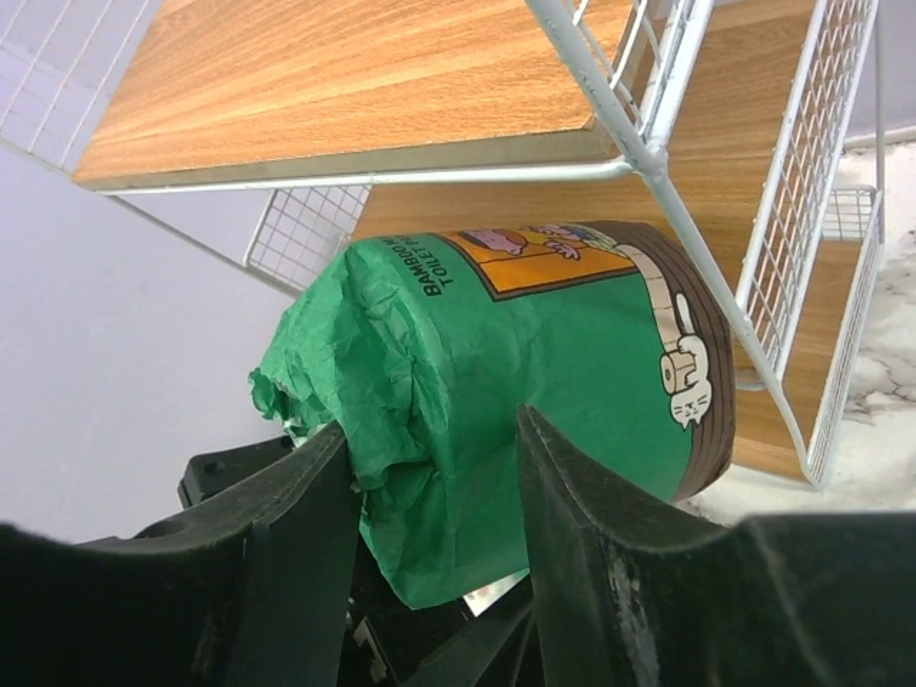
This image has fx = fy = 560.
- If pixel size alone were used to judge real size, would that method overestimate or underestimate the green-wrapped paper towel roll @ (421, 339) relative to the top tier @ (239, 89)?
- overestimate
- If I drag the top tier @ (239, 89) straight away from the green-wrapped paper towel roll @ (421, 339), which way does it move in the image, left or right?
- left
- Suppose someone stood far beyond both objects, looking straight back toward the camera. Which would be farther from them, the green-wrapped paper towel roll @ (421, 339) or the top tier @ (239, 89)?
- the green-wrapped paper towel roll
- In standard image coordinates, where y grows downward, which of the green-wrapped paper towel roll @ (421, 339) or the top tier @ (239, 89) has the smaller y value?
- the top tier
- If a caption for this image read 'the green-wrapped paper towel roll @ (421, 339) is on the left, the top tier @ (239, 89) is on the right', would the caption contain an error?
- yes
- If you slide a sheet of paper up over the printed photo from its bottom edge, which of the top tier @ (239, 89) or the green-wrapped paper towel roll @ (421, 339) gets hidden first?
- the green-wrapped paper towel roll
